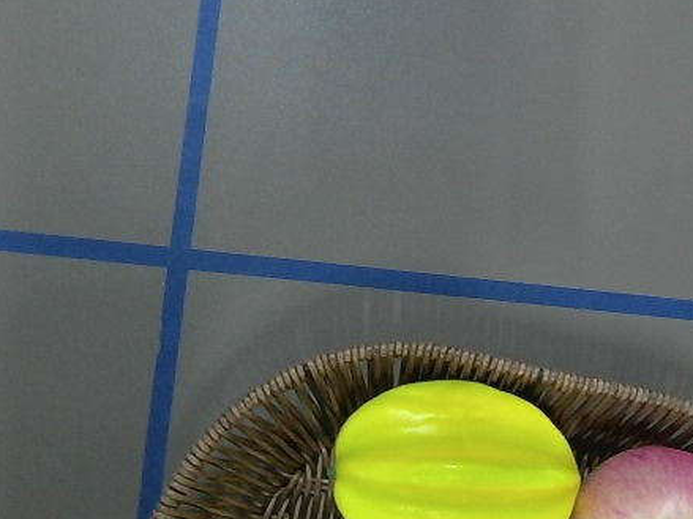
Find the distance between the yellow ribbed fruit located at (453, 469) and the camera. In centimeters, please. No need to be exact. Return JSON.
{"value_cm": 29}
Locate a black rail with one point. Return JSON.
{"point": null}
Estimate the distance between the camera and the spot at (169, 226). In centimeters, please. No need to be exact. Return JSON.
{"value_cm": 36}
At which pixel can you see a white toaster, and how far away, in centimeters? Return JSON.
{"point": null, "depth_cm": null}
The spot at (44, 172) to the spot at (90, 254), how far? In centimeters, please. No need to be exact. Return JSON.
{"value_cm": 5}
